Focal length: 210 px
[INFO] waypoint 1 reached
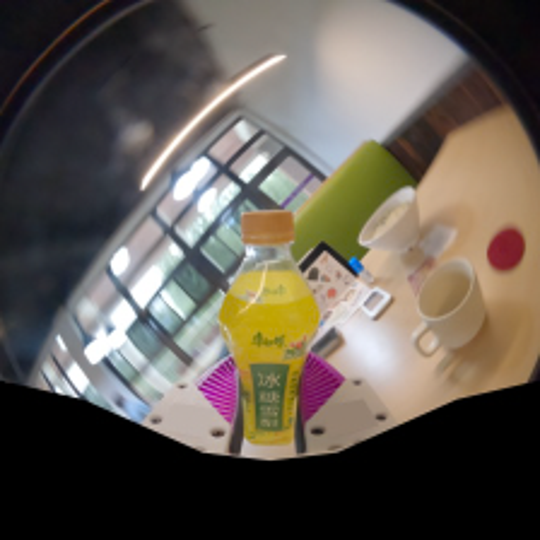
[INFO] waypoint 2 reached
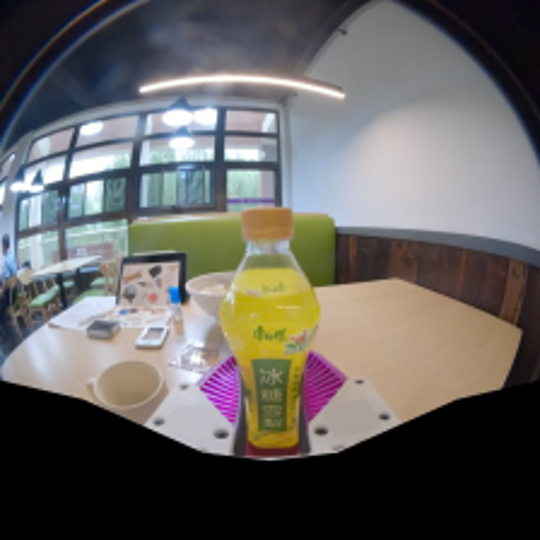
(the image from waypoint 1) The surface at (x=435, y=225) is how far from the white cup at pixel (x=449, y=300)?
29.0 cm or so.
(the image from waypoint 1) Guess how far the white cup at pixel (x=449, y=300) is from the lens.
19.1 cm from the camera.
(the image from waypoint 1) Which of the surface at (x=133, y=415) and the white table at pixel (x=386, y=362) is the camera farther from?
Probably the surface at (x=133, y=415).
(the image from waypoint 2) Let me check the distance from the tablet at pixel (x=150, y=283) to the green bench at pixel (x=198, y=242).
I'd say 60.0 cm.
